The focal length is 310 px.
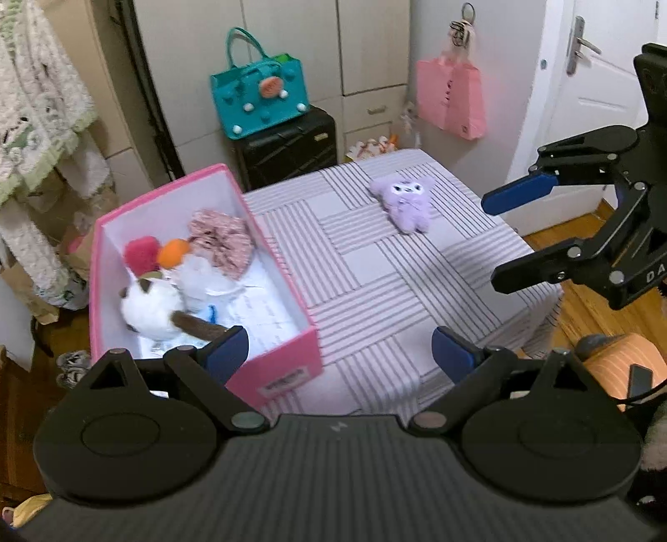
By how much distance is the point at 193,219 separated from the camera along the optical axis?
385 mm

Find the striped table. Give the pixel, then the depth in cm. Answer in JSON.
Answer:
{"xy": [375, 271], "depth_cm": 38.9}

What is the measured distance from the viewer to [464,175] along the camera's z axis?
1.147 metres

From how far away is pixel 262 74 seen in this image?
0.774m

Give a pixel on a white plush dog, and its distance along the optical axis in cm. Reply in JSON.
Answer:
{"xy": [152, 309], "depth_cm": 28.2}

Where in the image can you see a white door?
(600,96)

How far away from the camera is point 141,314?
0.279m

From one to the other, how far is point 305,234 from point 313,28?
0.891m

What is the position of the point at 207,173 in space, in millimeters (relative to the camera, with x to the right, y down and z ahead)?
(-170, -112, 376)

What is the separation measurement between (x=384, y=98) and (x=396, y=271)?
1115 mm

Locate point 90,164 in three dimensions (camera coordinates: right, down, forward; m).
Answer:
(-0.884, -0.336, 0.823)

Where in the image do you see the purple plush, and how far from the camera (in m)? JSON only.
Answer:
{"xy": [404, 200], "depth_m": 0.429}

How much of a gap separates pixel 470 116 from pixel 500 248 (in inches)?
27.21

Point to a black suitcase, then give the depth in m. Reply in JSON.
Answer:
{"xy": [288, 146], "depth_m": 0.940}

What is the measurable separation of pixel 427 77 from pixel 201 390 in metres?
1.215

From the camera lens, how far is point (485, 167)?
101.4cm

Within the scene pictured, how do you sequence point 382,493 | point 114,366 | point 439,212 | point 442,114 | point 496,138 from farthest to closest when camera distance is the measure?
point 442,114, point 496,138, point 439,212, point 114,366, point 382,493

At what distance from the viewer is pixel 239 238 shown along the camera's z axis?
0.378 metres

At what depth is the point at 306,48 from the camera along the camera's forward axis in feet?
3.029

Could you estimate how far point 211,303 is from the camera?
33.8cm

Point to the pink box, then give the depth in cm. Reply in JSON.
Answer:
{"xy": [292, 355], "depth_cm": 23.2}

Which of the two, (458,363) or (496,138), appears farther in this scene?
(496,138)

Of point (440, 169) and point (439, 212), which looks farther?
point (440, 169)
